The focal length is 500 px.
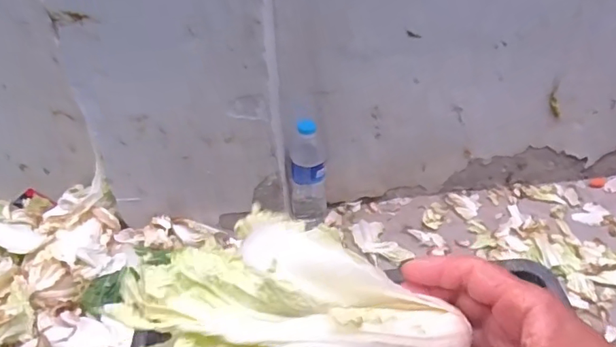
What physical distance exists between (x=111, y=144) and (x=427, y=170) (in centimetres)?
58.4

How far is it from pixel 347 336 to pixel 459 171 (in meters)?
0.82

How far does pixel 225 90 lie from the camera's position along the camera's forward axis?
702mm

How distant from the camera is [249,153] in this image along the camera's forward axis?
765mm

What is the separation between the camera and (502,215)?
96.0cm

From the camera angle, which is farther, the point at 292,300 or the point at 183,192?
the point at 183,192

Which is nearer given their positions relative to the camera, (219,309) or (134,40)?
(219,309)

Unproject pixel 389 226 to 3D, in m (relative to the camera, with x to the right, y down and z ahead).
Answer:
(0.157, 0.102, 0.957)

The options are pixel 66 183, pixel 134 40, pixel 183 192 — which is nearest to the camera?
pixel 134 40

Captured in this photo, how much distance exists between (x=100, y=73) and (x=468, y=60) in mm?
582

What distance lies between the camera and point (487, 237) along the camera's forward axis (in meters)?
0.91

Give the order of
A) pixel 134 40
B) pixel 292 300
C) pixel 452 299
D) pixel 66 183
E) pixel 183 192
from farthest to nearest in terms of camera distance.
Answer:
1. pixel 66 183
2. pixel 183 192
3. pixel 134 40
4. pixel 452 299
5. pixel 292 300

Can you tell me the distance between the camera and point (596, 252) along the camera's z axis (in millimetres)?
876

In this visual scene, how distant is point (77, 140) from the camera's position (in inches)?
33.93

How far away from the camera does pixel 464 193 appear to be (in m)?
1.01

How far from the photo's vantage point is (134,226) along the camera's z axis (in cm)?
82.8

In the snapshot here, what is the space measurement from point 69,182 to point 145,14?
407 millimetres

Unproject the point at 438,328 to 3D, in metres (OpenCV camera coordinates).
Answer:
(0.069, 0.082, 0.262)

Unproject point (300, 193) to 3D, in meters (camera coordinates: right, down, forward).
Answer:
(-0.015, 0.038, 0.940)

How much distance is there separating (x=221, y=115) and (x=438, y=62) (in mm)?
381

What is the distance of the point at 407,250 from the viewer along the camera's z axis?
89.6 cm

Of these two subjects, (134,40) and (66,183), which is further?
(66,183)

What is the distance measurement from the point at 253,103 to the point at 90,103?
0.738 ft
